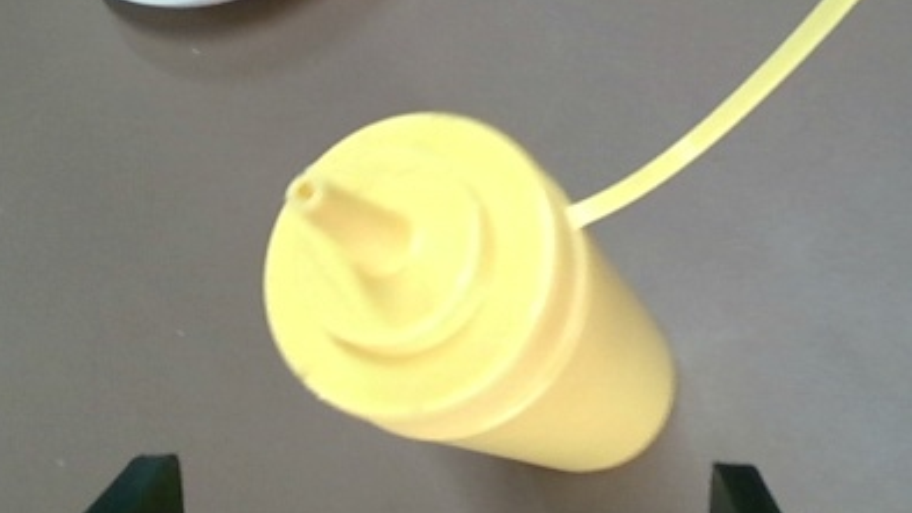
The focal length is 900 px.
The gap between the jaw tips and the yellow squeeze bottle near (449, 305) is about 3.5 centimetres.
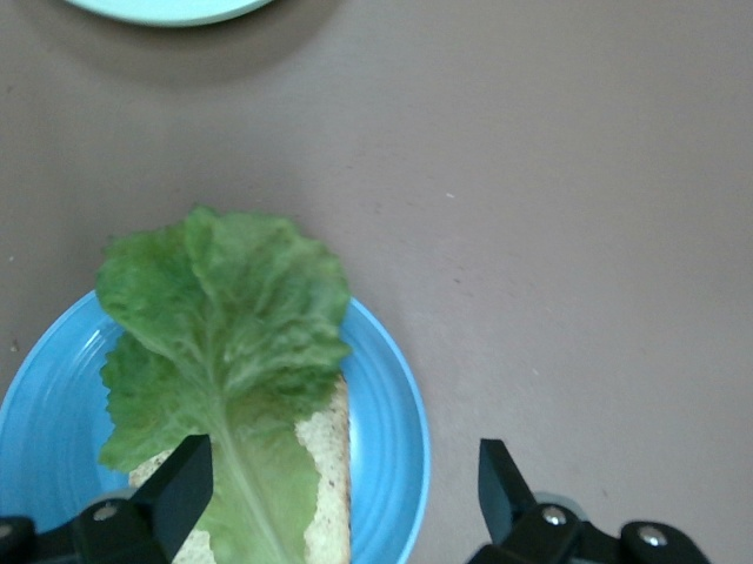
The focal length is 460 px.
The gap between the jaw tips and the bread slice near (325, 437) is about 5.9 centimetres.
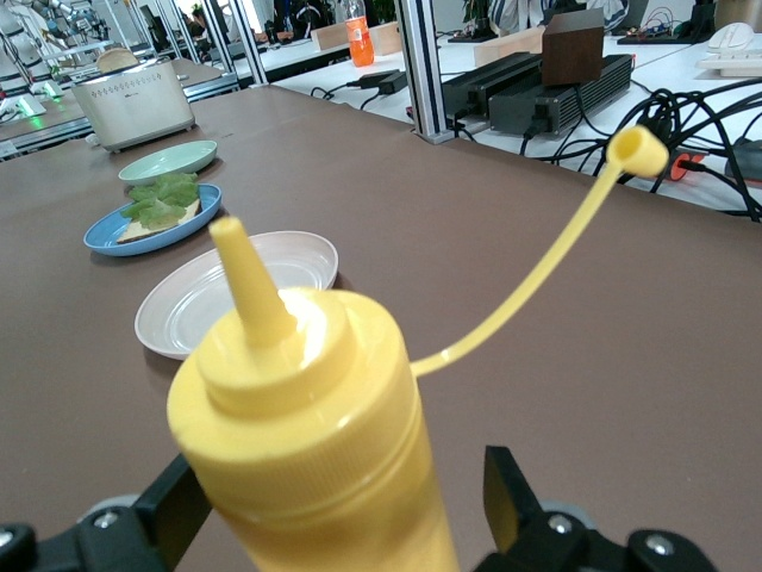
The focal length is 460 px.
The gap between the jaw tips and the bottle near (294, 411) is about 7.7 centimetres.
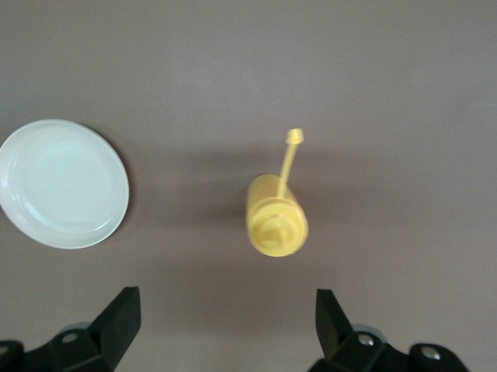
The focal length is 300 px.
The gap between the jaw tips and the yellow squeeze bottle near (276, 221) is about 15.2 centimetres.
